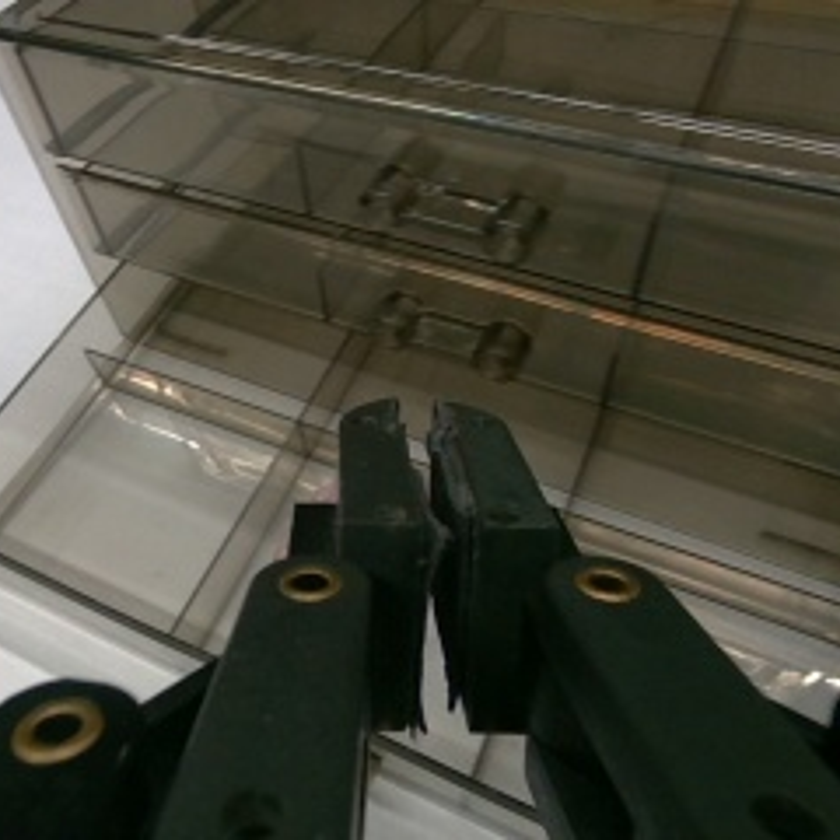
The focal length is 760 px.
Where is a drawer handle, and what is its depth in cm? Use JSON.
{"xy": [421, 201], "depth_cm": 14.6}
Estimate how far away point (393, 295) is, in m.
0.174
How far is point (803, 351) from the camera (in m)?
0.138
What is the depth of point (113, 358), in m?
0.245
